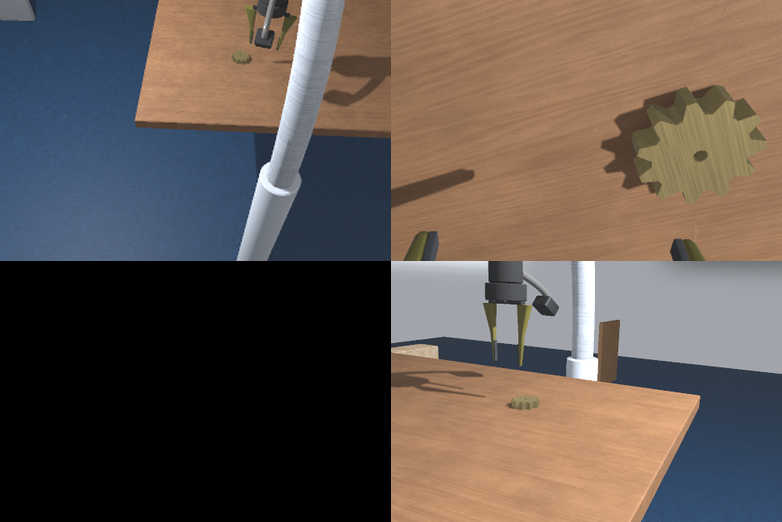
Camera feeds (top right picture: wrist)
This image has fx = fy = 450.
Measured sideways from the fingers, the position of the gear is 0.059m to the right.
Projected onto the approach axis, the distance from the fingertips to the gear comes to 0.056m.
